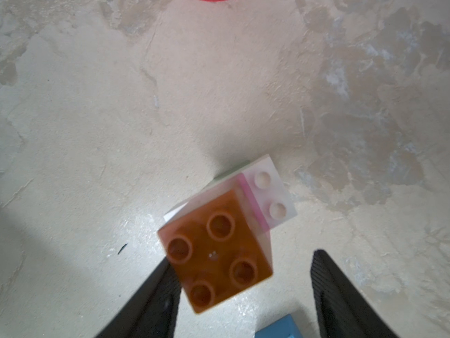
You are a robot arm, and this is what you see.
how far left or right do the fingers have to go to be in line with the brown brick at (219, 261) Estimate: 1.1 centimeters left.
